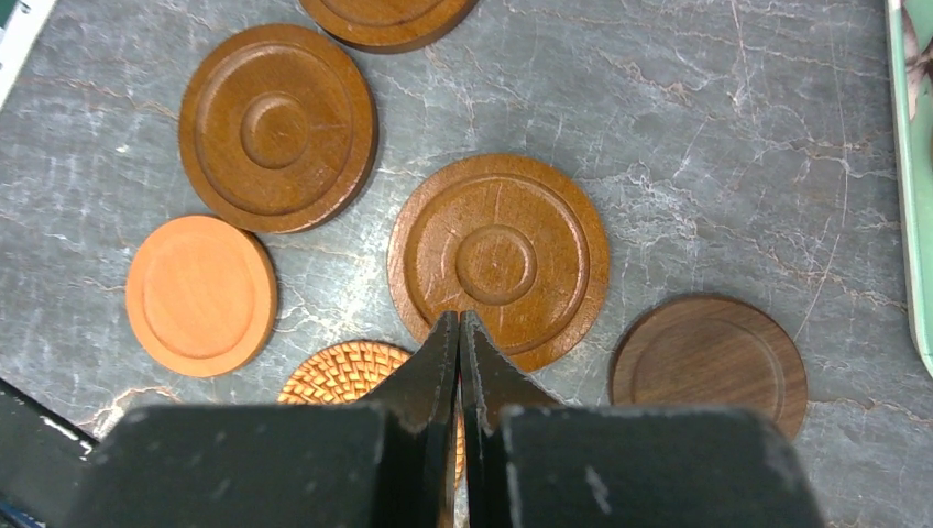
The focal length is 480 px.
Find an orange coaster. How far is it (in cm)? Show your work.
Pixel: (202, 296)
Edge pixels: (166, 366), (235, 228)
Size in pixels = √((235 - 166)² + (366 - 228)²) = 154 px
Real size ≈ 8.9 cm
Depth = focal length × real size / size in pixels = 480 × 8.9 / 154 = 27.7 cm
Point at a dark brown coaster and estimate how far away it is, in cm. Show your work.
Pixel: (708, 352)
Edge pixels: (623, 342), (804, 376)
Size in pixels = √((804 - 623)² + (376 - 342)²) = 184 px
Real size ≈ 8.3 cm
Depth = focal length × real size / size in pixels = 480 × 8.3 / 184 = 21.7 cm
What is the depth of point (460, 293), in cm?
24.0
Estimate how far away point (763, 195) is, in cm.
22.7
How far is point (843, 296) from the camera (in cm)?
22.3
